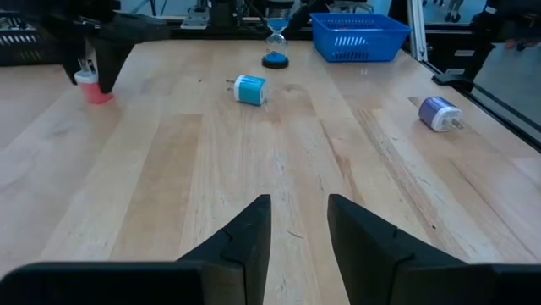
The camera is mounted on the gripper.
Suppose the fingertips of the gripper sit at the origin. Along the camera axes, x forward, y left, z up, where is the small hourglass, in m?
(0.333, 0.006, 0.173)
